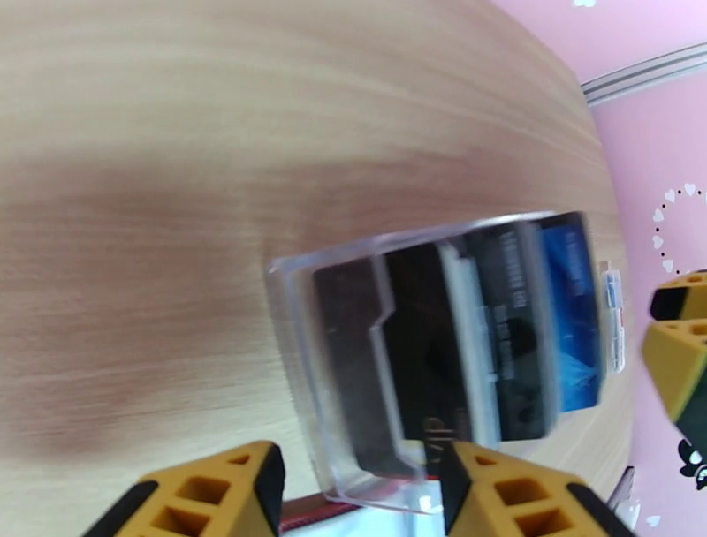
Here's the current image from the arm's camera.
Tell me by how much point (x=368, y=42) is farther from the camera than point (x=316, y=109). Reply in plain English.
Behind point (x=316, y=109), at a greater camera distance, sits point (x=368, y=42), by 0.027 m.
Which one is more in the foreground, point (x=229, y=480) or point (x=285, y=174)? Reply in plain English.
Between point (x=229, y=480) and point (x=285, y=174), the one that comes first in depth is point (x=229, y=480).
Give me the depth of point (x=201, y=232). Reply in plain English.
Measured from the camera, point (x=201, y=232) is 0.127 m away.
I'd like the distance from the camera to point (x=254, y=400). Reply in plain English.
From the lens, point (x=254, y=400) is about 0.131 m away.
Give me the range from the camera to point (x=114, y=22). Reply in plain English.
Point (x=114, y=22) has a depth from the camera of 0.105 m.
